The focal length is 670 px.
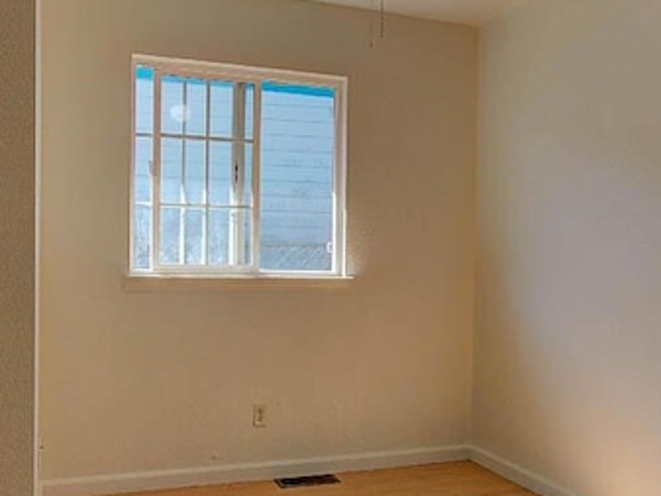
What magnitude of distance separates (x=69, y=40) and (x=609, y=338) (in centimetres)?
275

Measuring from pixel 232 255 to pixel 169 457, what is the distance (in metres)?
1.03

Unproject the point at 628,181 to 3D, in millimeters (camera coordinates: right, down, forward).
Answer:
(1242, -279, 2778)

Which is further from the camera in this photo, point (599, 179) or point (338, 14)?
point (338, 14)

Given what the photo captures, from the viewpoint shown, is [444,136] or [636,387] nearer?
[636,387]

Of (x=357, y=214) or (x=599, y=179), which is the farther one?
(x=357, y=214)

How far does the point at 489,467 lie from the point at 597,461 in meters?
0.81

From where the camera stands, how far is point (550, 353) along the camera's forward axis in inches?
127

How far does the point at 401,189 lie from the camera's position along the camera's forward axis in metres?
3.69

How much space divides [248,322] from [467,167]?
152 centimetres

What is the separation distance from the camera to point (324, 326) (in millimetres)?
3549

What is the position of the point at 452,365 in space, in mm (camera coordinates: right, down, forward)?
(690, 662, 3819)

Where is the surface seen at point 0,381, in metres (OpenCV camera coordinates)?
(-1.03, 0.42, 2.15)

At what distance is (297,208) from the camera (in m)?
3.58

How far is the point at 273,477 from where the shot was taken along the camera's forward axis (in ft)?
11.3

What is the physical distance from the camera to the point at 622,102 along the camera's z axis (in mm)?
2807

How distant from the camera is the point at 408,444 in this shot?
12.2ft

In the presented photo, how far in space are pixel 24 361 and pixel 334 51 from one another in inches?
86.6

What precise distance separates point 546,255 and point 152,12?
2.24 m

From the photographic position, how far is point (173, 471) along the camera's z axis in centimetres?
330

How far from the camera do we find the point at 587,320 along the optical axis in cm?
300
